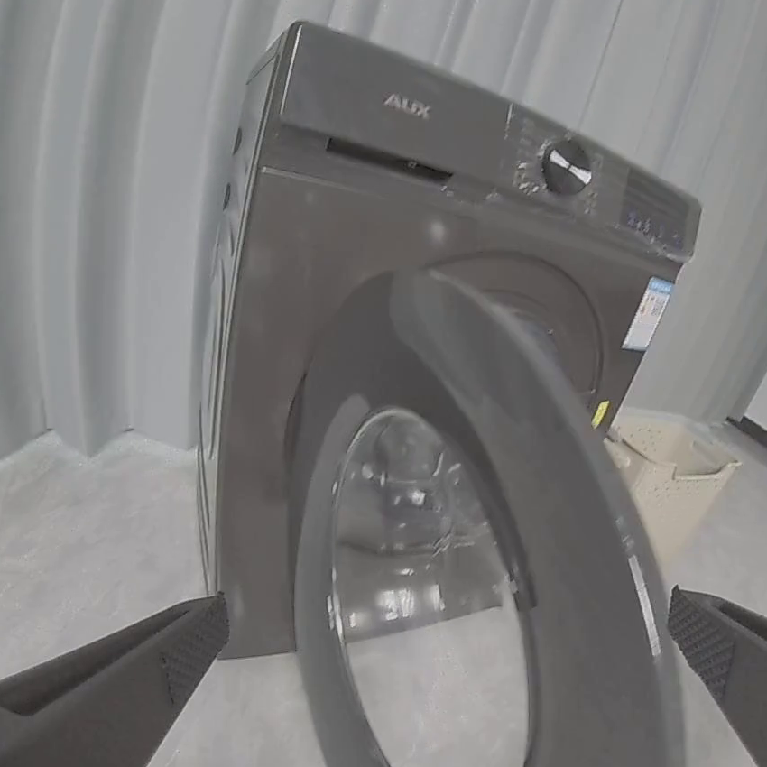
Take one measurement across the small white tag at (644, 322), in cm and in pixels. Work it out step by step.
Real size ≈ 11.4 cm
Endpoints: (633, 349), (663, 279)
Apparent size = √((663 − 633)² + (349 − 279)²) = 76 px
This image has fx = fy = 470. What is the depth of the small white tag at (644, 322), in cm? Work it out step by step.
Depth = focal length × real size ÷ apparent size = 470 × 11.4 ÷ 76 = 70.5 cm
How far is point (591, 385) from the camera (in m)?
0.687
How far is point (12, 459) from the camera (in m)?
0.813
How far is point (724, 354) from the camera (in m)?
2.047
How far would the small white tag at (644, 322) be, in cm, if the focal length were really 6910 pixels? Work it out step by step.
Depth = focal length × real size ÷ apparent size = 6910 × 11.4 ÷ 76 = 1036.5 cm
